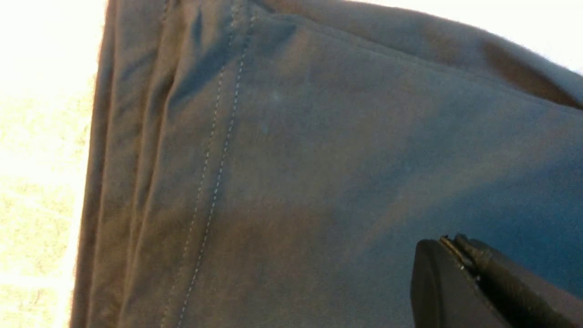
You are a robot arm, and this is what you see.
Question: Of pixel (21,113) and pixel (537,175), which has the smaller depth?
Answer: pixel (21,113)

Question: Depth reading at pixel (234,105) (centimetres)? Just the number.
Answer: 15.4

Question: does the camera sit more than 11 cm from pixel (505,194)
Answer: Yep.

